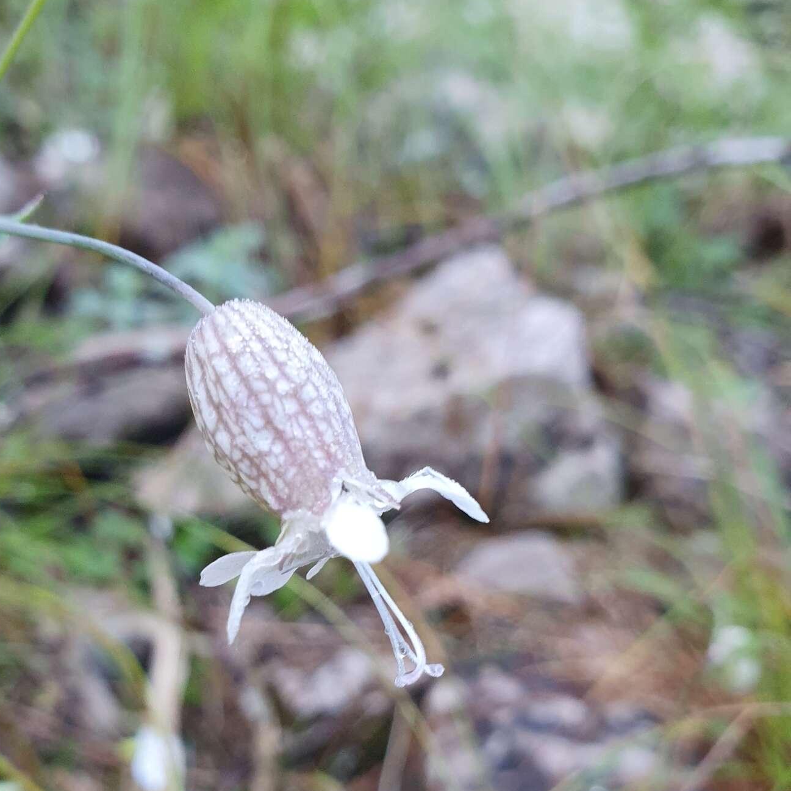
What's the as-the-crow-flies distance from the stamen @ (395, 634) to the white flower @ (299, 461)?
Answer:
1.3cm
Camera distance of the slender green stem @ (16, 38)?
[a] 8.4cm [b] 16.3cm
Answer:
[a] 8.4cm
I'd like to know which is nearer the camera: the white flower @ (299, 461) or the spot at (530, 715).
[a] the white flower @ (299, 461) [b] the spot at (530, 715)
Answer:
[a] the white flower @ (299, 461)
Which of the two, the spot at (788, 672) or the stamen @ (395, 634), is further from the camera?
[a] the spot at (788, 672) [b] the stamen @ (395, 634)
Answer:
[a] the spot at (788, 672)
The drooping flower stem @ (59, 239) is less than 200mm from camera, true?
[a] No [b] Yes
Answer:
[b] Yes
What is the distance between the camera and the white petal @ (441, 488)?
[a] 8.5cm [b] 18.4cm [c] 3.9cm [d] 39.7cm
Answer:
[a] 8.5cm
